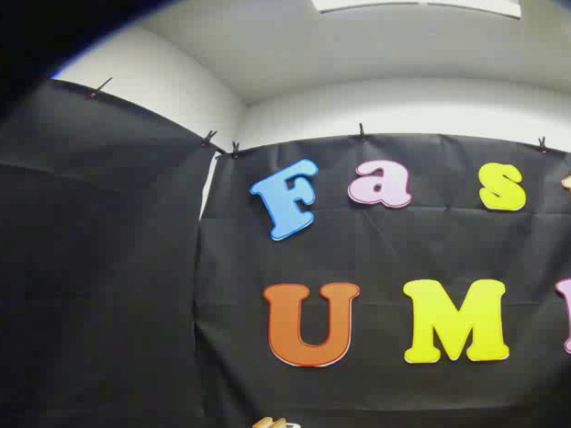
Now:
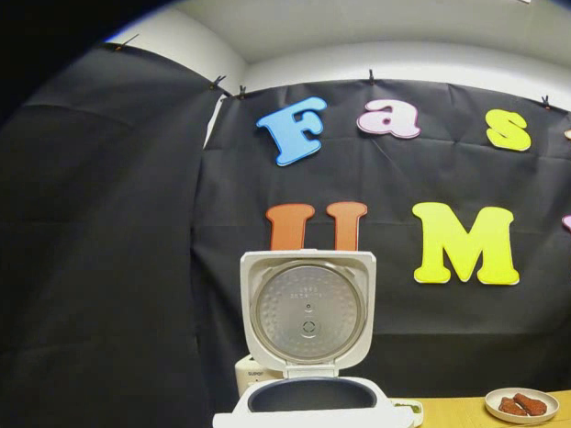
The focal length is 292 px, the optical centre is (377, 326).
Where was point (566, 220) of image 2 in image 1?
[560, 286]
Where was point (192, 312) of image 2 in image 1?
[198, 384]
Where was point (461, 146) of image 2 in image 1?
[453, 212]
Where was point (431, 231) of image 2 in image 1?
[422, 311]
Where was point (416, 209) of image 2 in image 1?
[407, 288]
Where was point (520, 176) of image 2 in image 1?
[513, 241]
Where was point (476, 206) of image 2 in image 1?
[468, 279]
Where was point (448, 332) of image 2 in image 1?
[437, 408]
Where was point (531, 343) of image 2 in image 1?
[521, 413]
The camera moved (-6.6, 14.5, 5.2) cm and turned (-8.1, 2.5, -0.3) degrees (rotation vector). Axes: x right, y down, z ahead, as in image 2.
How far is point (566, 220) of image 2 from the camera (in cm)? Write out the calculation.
Match in image 1: (560, 286)
Lens distortion: too large to triangulate
Depth ≈ 81.8 cm
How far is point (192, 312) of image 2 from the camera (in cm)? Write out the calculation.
Match in image 1: (198, 384)
Lens distortion: too large to triangulate
Depth ≈ 76.4 cm
